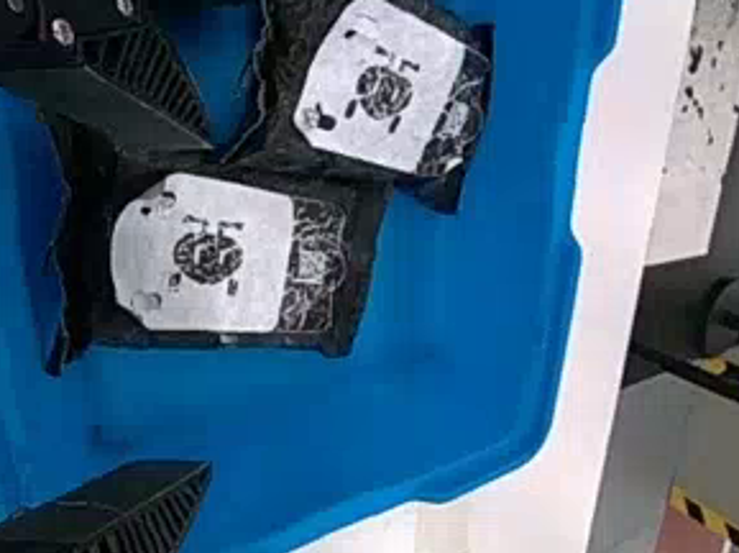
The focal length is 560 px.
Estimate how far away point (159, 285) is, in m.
0.19
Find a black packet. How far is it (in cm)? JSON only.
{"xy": [159, 275], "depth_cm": 18.8}
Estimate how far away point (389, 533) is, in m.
0.37
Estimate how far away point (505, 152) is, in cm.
26.7
